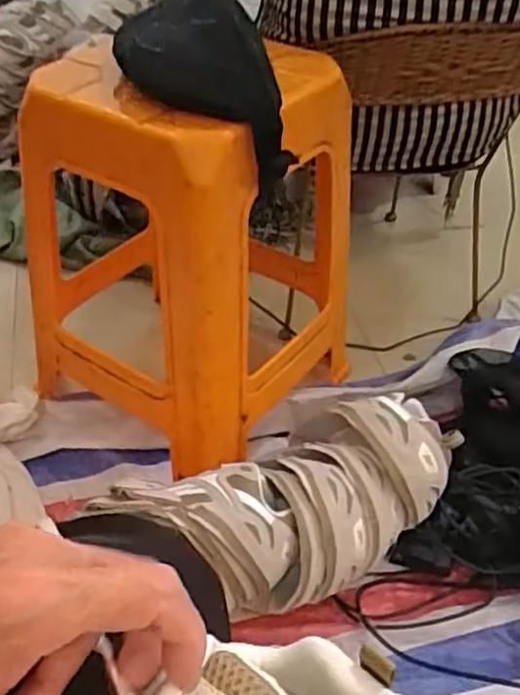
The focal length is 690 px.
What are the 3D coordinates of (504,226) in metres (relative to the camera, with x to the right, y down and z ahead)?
(0.486, -0.234, 1.464)

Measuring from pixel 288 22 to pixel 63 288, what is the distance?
493 mm

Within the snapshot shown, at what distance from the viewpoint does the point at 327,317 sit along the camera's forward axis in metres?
0.997

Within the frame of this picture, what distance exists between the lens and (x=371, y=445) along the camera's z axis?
791mm

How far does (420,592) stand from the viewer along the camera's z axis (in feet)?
2.676

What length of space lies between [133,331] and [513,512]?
2.282ft

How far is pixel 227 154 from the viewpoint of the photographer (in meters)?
0.702

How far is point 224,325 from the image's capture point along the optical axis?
781 mm

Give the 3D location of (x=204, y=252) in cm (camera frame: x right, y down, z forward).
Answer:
(-6.0, -9.5, 71.4)

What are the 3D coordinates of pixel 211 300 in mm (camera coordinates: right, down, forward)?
(-55, -48, 742)

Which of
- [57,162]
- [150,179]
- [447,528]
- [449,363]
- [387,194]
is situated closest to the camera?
[150,179]

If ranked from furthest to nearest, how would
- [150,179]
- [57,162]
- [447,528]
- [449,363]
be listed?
1. [449,363]
2. [447,528]
3. [57,162]
4. [150,179]

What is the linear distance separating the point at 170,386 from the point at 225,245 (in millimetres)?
220

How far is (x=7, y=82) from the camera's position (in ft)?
4.657

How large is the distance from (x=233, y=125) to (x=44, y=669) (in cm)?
56.9

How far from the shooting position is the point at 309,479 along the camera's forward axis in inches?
30.14

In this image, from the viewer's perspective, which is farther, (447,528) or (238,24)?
(447,528)

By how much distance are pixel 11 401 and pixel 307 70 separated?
1.933 feet

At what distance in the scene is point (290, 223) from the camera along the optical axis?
1.429 metres

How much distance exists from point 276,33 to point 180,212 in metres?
0.416

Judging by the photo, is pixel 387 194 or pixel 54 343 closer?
pixel 54 343

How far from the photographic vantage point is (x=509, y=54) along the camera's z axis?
3.121 feet

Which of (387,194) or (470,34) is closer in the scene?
(470,34)
